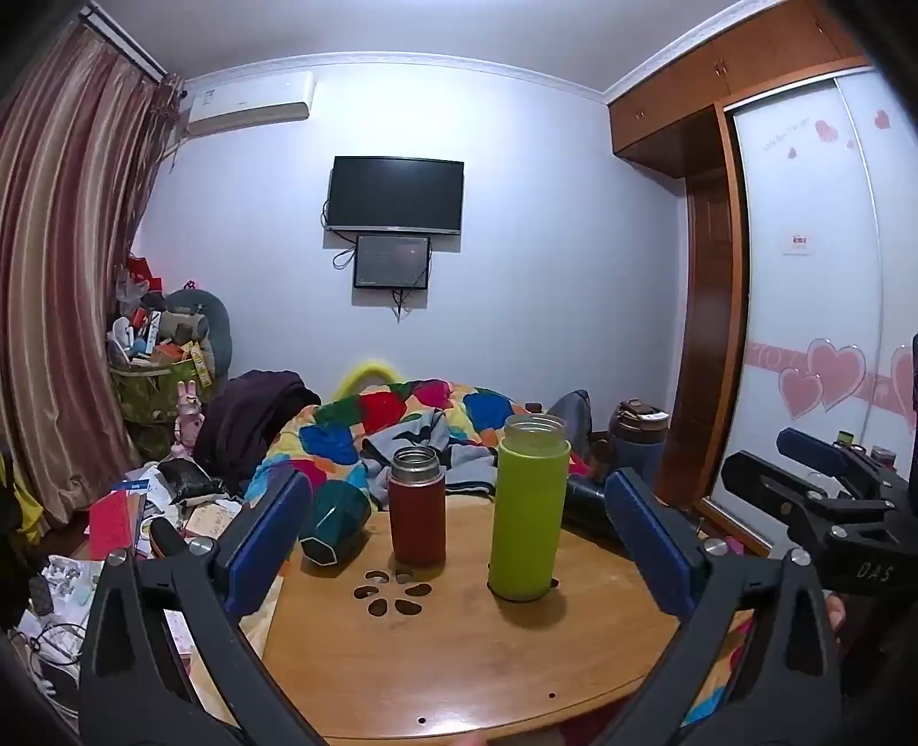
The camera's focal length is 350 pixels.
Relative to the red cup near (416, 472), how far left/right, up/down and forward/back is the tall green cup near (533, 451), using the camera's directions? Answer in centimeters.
right 10.0, up 3.4 and back 6.1
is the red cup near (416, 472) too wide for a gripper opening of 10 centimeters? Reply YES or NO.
NO
